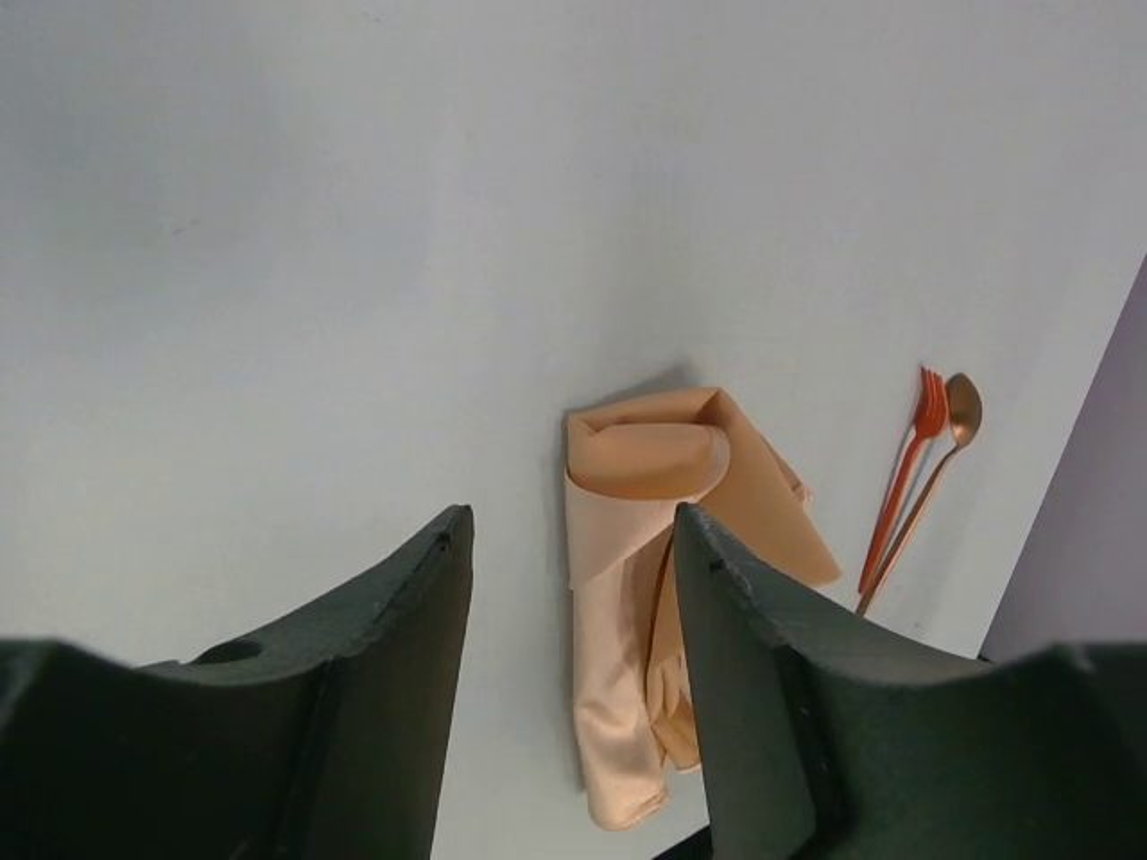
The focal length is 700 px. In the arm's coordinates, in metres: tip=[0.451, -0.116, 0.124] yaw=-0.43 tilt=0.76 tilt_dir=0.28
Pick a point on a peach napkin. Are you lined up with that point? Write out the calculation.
Peach napkin: pixel (647, 455)
Where the gripper would land if lowered vertically: (372, 372)
Offset right in the picture ≈ 0.097 m
Offset up in the picture ≈ -0.048 m
Picture right, in the arm's axes = (cos(yaw), sin(yaw)) = (cos(-0.43), sin(-0.43)) = (0.909, -0.417)
Picture up, in the arm's axes = (-sin(yaw), cos(yaw)) = (0.417, 0.909)
Move = offset right · picture right + offset up · picture up = 0.097 · (0.909, -0.417) + (-0.048) · (0.417, 0.909) = (0.068, -0.084) m
Goal = tip + move = (0.451, -0.116) + (0.068, -0.084) = (0.519, -0.200) m
Length of the move = √(0.068² + (-0.084)²) = 0.108 m
Lined up (within 0.02 m)? 0.108 ≥ 0.02, so no
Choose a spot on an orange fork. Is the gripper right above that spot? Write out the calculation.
Orange fork: pixel (929, 421)
Where the gripper would land if lowered vertically: (372, 372)
Offset right in the picture ≈ 0.364 m
Offset up in the picture ≈ -0.109 m
Picture right, in the arm's axes = (cos(yaw), sin(yaw)) = (cos(-0.43), sin(-0.43)) = (0.909, -0.417)
Picture up, in the arm's axes = (-sin(yaw), cos(yaw)) = (0.417, 0.909)
Move = offset right · picture right + offset up · picture up = 0.364 · (0.909, -0.417) + (-0.109) · (0.417, 0.909) = (0.285, -0.251) m
Goal = tip + move = (0.451, -0.116) + (0.285, -0.251) = (0.736, -0.367) m
Length of the move = √(0.285² + (-0.251)²) = 0.380 m
Lined up (within 0.02 m)? 0.380 ≥ 0.02, so no
